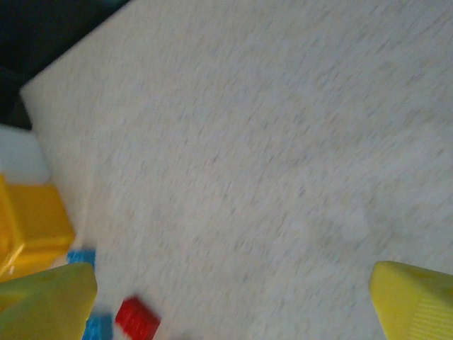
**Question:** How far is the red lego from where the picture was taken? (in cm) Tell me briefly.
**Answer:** Depth: 30.9 cm.

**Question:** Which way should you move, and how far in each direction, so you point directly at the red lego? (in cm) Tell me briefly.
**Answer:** 10.3 cm left and 21.5 cm down in the tool frame.

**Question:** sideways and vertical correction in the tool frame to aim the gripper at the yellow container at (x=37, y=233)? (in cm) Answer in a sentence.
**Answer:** Aligning the claw with the yellow container at (x=37, y=233) in gripper coordinates takes 25.2 cm left and 15.8 cm down.

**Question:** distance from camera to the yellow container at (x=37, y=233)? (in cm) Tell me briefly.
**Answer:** About 35.9 cm from the camera.

